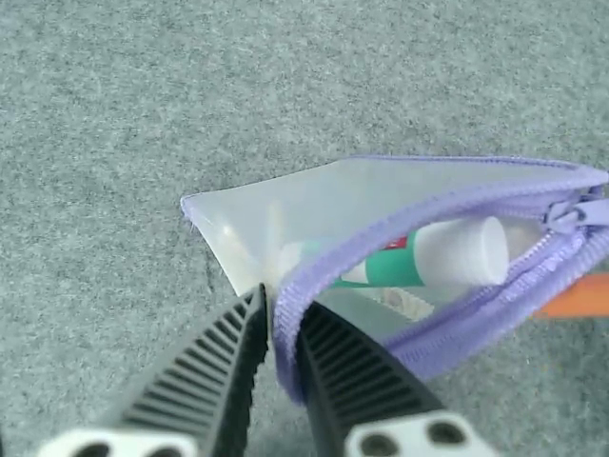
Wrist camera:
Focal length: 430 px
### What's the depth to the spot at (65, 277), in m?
Depth: 0.277 m.

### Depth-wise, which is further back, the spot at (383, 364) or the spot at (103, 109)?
It's the spot at (103, 109).

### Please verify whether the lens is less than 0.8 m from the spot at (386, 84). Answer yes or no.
yes

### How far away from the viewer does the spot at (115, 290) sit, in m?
Looks like 0.279 m.

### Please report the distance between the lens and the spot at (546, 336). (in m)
It's 0.313 m away.

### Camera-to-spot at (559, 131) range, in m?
Somewhere near 0.352 m.

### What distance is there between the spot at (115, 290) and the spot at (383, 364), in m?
They're about 0.230 m apart.

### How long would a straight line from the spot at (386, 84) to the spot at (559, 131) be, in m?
About 0.148 m.

